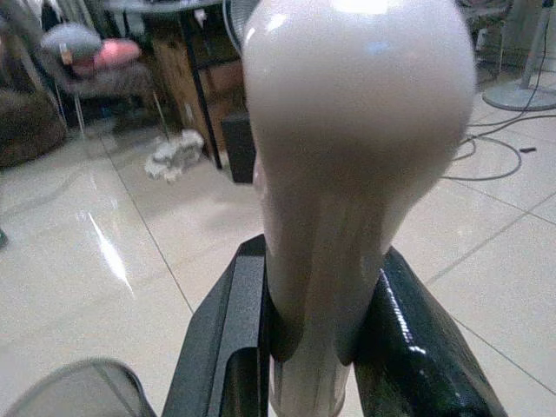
1. Please report the distance between the lens and point 251,316.
0.061 meters
2. Tell me the distance from the viewpoint to point 17,342.
0.945 meters
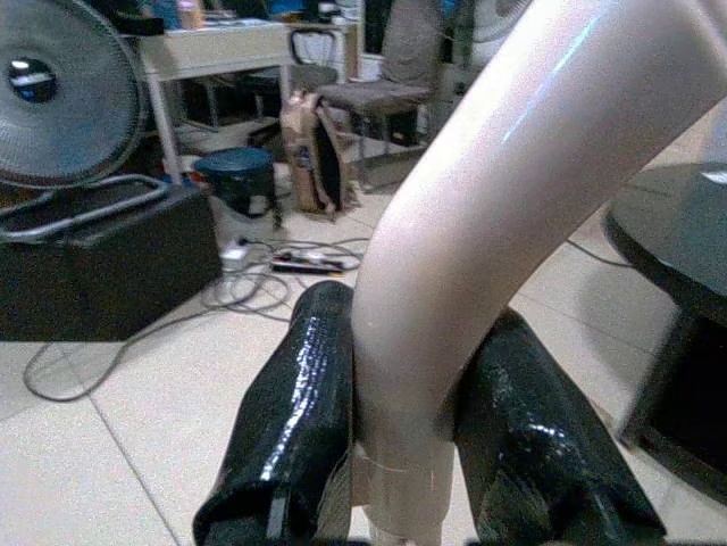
3. Please report the distance between the lens and point 663,353.
0.798 meters
4. Tell me the distance from the viewpoint to point 72,137.
1.019 meters
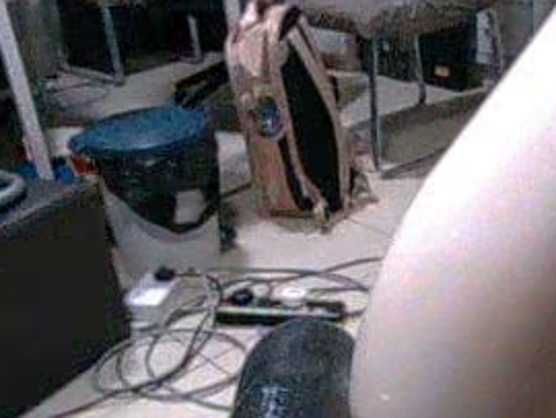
5. Please report the distance between the lens and point 120,394.
1.272 meters
6. Tell me the distance from the viewpoint to point 188,190.
1.498 meters
